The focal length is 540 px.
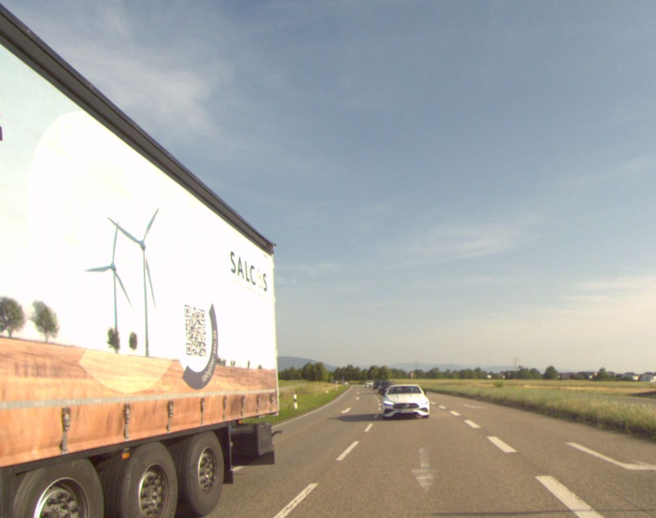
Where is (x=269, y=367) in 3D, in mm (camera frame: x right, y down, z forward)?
(-960, 1802, 9197)

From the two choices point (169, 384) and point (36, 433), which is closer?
point (36, 433)

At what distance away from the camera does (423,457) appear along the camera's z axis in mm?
10647

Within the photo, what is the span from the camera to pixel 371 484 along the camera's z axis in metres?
8.23

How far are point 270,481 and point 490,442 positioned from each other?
6.12 metres

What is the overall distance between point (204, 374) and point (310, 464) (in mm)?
5247

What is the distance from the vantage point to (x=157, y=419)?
5.40 metres

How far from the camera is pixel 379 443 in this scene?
1373 centimetres

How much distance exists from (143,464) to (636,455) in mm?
8972

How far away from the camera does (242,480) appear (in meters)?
9.52

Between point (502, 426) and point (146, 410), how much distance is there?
13896 mm

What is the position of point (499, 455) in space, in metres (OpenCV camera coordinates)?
(3.55, 4.03, 10.39)

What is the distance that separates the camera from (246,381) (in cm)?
797

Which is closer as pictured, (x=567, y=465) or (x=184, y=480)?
(x=184, y=480)

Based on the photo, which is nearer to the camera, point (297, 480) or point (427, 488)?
point (427, 488)

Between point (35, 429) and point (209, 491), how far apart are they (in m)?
3.14

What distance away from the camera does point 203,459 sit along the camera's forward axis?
6.45 m

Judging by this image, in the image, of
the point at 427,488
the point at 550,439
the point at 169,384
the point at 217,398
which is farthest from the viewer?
the point at 550,439

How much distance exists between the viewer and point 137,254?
5.41 metres

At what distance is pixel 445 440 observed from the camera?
44.0 feet

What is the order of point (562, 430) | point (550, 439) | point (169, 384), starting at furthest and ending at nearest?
point (562, 430)
point (550, 439)
point (169, 384)

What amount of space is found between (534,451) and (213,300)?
7.59 meters

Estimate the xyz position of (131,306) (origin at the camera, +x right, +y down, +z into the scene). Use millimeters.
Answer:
(-1723, 470, 5349)
